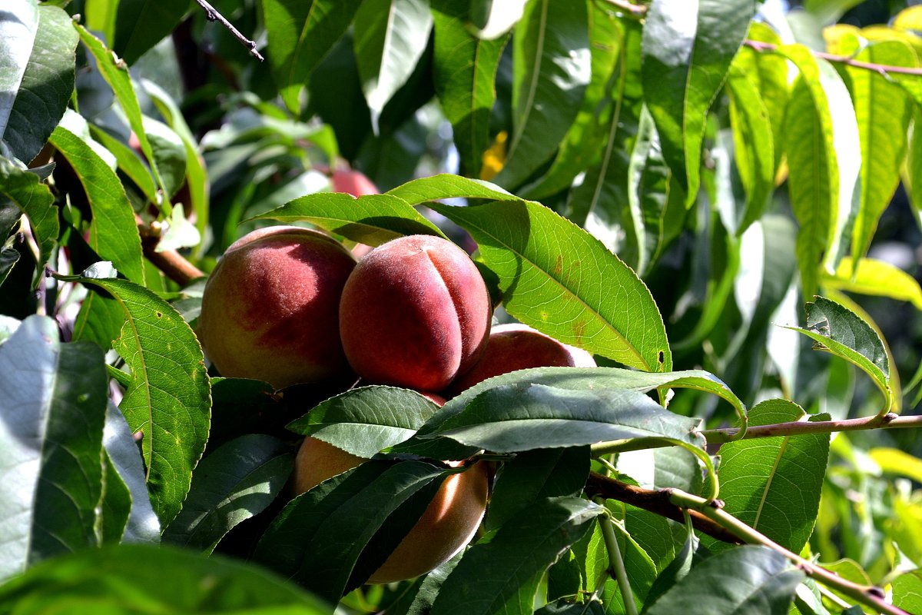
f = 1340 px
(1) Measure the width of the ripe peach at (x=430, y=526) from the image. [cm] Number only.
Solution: 7.3
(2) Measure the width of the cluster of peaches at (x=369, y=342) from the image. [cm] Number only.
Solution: 13.7
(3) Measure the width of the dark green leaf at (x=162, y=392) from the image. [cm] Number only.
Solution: 3.3
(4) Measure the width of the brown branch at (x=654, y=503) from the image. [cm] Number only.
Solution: 0.8
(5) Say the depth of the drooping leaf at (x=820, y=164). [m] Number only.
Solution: 0.776
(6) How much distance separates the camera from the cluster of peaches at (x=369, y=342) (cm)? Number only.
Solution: 52.3
